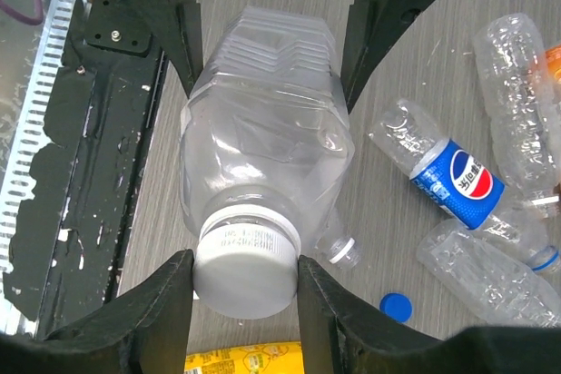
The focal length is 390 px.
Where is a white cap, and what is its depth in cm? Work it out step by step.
Position in the image: (246, 258)
Edge pixels: (240, 317), (253, 205)
Apparent span = √((253 − 240)² + (317 − 205)²) = 113 px
Real span ≈ 4.2 cm
Depth = focal length × real span ÷ apparent span = 390 × 4.2 ÷ 113 = 14.5 cm
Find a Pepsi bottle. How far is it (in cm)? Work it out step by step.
Position in the image: (489, 206)
Edge pixels: (382, 115), (560, 268)
Apparent span = √((560 − 382)² + (268 − 115)²) = 235 px
Real span ≈ 22.6 cm
Depth = focal length × real span ÷ apparent span = 390 × 22.6 ÷ 235 = 37.5 cm
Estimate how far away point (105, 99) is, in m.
0.418
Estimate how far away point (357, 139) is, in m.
0.429
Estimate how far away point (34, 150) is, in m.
0.405
